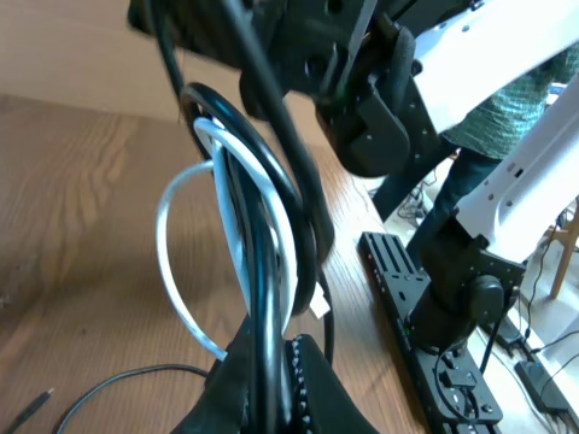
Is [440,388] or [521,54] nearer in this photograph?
[521,54]

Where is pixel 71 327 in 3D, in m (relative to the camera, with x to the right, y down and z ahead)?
(-0.216, 0.110, 0.380)

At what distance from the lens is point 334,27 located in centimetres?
14.0

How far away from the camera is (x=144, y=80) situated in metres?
0.780

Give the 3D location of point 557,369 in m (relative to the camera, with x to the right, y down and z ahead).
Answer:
(1.069, 0.609, 1.583)

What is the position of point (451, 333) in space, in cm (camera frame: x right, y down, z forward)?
(16.5, 11.9, 40.3)

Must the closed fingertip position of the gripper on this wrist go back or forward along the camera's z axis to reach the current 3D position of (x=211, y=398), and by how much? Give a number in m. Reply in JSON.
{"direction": "back", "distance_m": 0.031}

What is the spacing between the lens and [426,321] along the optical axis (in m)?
0.420

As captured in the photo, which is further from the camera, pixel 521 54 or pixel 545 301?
pixel 545 301

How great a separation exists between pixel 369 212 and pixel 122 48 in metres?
0.565

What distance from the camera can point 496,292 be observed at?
0.352m

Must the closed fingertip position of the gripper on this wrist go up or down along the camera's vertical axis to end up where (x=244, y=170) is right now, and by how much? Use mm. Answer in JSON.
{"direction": "up", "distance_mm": 45}

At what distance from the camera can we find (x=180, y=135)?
799 millimetres

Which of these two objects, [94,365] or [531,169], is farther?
[94,365]

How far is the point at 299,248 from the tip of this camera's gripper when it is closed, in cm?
2.7

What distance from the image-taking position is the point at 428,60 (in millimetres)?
238

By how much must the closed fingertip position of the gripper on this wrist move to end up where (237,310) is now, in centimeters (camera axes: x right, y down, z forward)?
(-5.6, 7.4, 35.4)

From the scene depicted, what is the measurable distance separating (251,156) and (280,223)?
1.8cm

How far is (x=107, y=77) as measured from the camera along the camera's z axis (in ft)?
2.527

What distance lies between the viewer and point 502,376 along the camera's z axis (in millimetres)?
1514

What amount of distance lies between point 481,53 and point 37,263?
0.474m

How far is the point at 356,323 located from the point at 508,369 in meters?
1.416

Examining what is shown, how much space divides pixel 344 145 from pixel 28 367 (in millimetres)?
333

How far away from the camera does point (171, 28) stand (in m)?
0.119

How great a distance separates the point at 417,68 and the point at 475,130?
3.976 ft

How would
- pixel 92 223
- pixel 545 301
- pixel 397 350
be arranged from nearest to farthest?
1. pixel 397 350
2. pixel 92 223
3. pixel 545 301

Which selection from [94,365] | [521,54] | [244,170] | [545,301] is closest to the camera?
[244,170]
